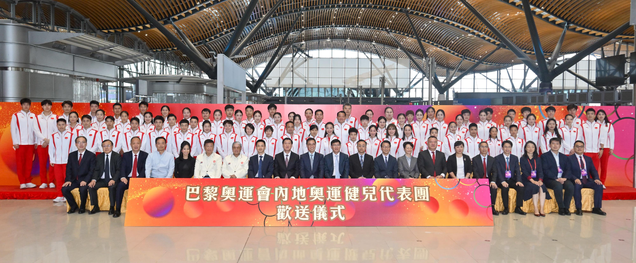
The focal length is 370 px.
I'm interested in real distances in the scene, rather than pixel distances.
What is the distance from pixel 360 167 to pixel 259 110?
313cm

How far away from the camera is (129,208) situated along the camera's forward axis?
18.5 feet

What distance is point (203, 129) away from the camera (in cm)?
789

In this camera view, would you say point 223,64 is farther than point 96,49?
No

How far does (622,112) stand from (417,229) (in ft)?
22.6

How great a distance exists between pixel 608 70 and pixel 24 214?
15.4 m

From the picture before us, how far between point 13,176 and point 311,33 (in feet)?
101

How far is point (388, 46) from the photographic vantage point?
133 feet

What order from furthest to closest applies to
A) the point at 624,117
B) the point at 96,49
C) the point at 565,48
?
1. the point at 565,48
2. the point at 96,49
3. the point at 624,117

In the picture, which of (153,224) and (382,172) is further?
(382,172)

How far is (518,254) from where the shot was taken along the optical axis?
4.52 m

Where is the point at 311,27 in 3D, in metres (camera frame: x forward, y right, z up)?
(33.72, -0.61, 9.36)

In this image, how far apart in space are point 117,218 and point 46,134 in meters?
3.52

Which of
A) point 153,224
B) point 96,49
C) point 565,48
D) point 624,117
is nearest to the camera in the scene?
point 153,224

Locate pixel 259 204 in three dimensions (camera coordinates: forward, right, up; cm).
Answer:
(564, -88, -109)

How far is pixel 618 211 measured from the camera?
273 inches

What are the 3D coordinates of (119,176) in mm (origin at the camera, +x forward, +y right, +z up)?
(6566, -3481, -794)

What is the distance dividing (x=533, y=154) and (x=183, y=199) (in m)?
6.30

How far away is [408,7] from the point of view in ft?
95.1

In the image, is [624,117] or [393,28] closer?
[624,117]

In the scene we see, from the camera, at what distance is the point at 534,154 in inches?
279

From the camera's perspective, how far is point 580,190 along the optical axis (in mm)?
6750

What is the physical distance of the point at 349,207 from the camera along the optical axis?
5.68 metres
